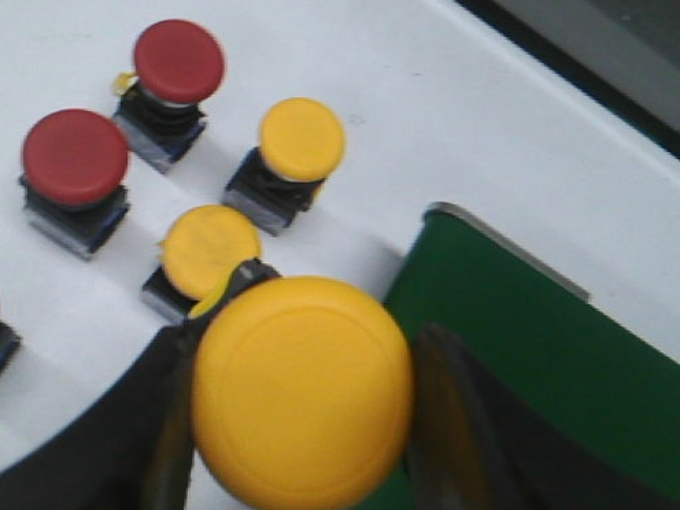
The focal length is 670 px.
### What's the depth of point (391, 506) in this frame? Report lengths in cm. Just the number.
25.5

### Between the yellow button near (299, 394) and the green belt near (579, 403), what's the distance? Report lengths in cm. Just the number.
21.5

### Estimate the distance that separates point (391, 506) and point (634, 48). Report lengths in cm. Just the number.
30.1

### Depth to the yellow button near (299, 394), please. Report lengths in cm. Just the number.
11.0

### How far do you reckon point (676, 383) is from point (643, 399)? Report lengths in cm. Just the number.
2.0

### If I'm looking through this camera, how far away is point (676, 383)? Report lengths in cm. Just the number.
31.1

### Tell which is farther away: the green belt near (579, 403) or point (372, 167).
point (372, 167)

